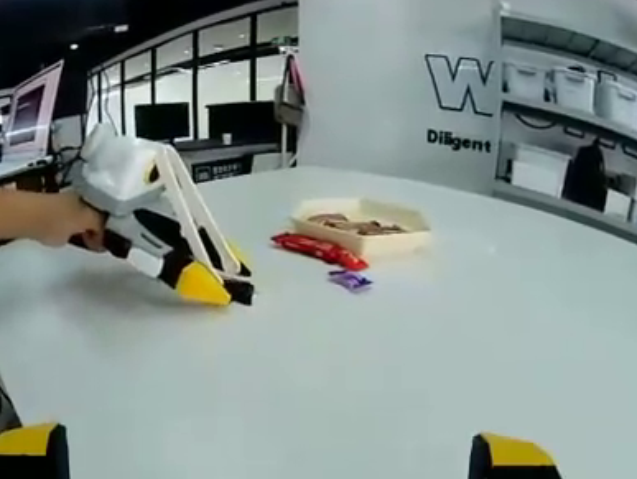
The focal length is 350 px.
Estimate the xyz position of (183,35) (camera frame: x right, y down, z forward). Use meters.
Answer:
(-1.647, -2.791, 3.800)

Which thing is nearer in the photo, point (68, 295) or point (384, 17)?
point (68, 295)

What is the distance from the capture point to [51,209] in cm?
26.4

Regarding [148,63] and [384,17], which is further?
[148,63]

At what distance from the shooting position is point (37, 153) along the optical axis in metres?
0.604

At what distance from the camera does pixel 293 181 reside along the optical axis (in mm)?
993

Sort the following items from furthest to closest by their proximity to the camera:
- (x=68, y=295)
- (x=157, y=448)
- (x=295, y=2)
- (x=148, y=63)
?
(x=148, y=63) > (x=295, y=2) > (x=68, y=295) > (x=157, y=448)

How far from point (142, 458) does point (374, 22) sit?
3117 mm

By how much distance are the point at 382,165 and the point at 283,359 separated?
8.996 feet

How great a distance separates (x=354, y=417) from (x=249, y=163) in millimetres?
2589

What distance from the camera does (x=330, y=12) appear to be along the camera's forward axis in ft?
8.488

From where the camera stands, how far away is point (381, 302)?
0.333 m

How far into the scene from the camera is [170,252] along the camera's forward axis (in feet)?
0.894

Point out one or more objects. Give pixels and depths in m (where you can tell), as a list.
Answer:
- container [359, 227]
- sweet [348, 283]: 0.356 m
- packet [315, 252]: 0.422 m
- round white table [409, 390]: 0.214 m

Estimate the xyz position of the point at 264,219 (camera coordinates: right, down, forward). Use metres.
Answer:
(-0.091, -0.034, 0.583)

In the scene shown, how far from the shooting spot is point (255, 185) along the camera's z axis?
913mm

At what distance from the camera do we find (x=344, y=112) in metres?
2.812

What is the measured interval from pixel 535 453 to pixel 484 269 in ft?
1.301
